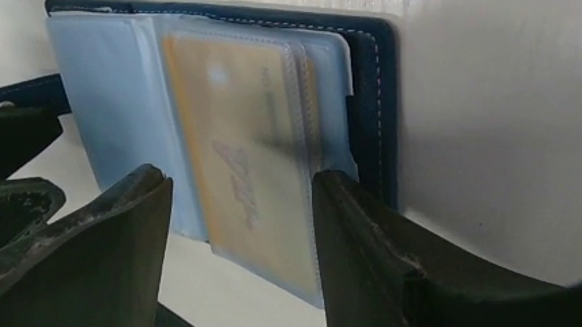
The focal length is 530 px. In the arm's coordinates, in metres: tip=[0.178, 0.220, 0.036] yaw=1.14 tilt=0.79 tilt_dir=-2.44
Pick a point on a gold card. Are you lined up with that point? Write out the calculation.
Gold card: pixel (234, 87)
Spot straight below the gripper: (276, 152)
Offset right in the picture ≈ -0.017 m
Offset up in the picture ≈ 0.016 m
Picture right, in the arm's axes = (cos(yaw), sin(yaw)) = (cos(1.14), sin(1.14)) = (0.418, 0.909)
Picture up, in the arm's axes = (-sin(yaw), cos(yaw)) = (-0.909, 0.418)
Move = offset right × picture right + offset up × picture up = -0.017 × (0.418, 0.909) + 0.016 × (-0.909, 0.418) = (-0.022, -0.009) m
Goal = tip + move = (0.178, 0.220) + (-0.022, -0.009) = (0.156, 0.211) m
Length of the move = √((-0.022)² + (-0.009)²) = 0.024 m
Lined up (within 0.02 m)? 0.024 ≥ 0.02, so no
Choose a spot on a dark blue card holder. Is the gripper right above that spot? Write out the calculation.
Dark blue card holder: pixel (373, 37)
Spot straight below the gripper: (276, 152)
Offset right in the picture ≈ 0.022 m
Offset up in the picture ≈ 0.042 m
Picture right, in the arm's axes = (cos(yaw), sin(yaw)) = (cos(1.14), sin(1.14)) = (0.418, 0.909)
Picture up, in the arm's axes = (-sin(yaw), cos(yaw)) = (-0.909, 0.418)
Move = offset right × picture right + offset up × picture up = 0.022 × (0.418, 0.909) + 0.042 × (-0.909, 0.418) = (-0.029, 0.038) m
Goal = tip + move = (0.178, 0.220) + (-0.029, 0.038) = (0.149, 0.258) m
Length of the move = √((-0.029)² + 0.038²) = 0.048 m
Lined up (within 0.02 m)? 0.048 ≥ 0.02, so no
